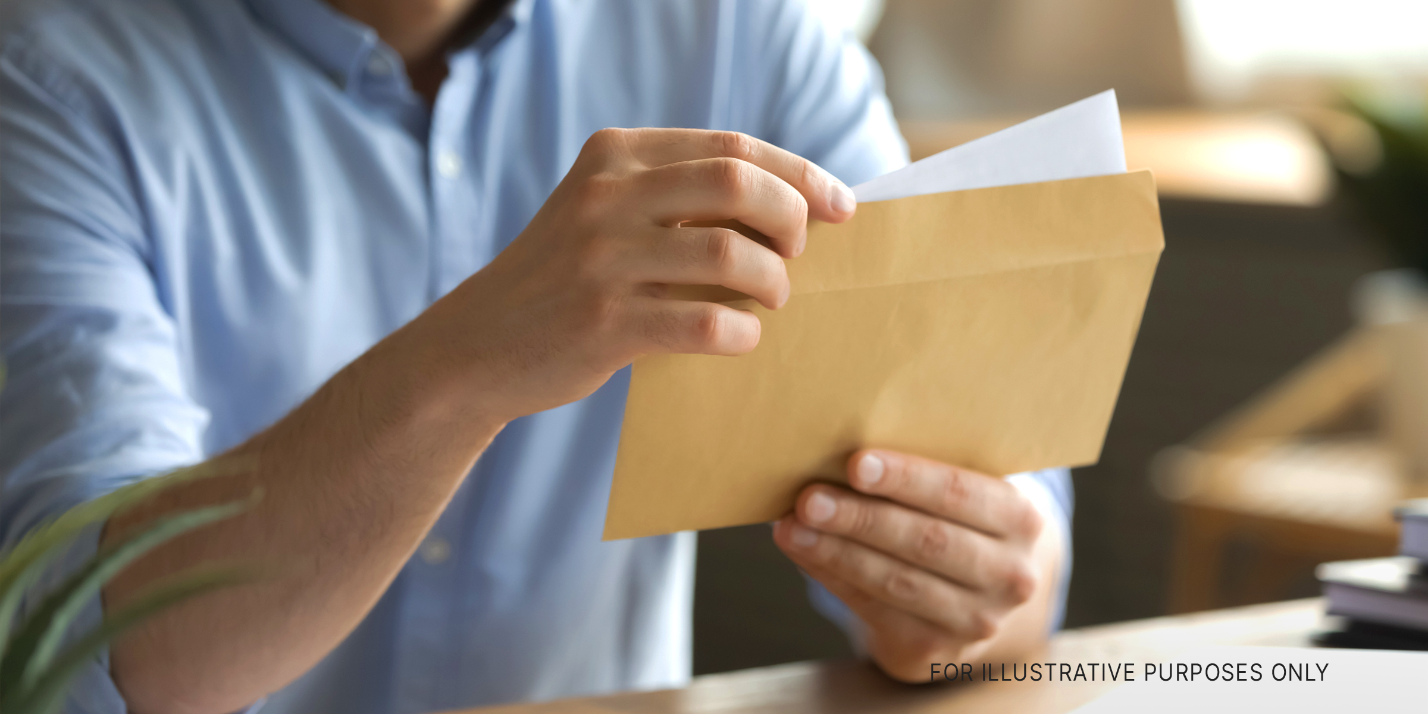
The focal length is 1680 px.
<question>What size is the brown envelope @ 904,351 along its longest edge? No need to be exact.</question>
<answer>Approx. 22 cm.</answer>
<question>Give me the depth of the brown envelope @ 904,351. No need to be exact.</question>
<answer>Approx. 61 cm.</answer>
